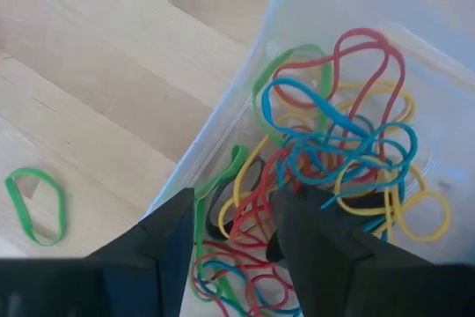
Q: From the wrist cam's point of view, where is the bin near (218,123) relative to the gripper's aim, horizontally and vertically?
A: left by 0.4 cm and up by 0.8 cm
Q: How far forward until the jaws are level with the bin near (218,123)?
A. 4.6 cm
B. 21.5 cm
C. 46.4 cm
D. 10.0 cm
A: D
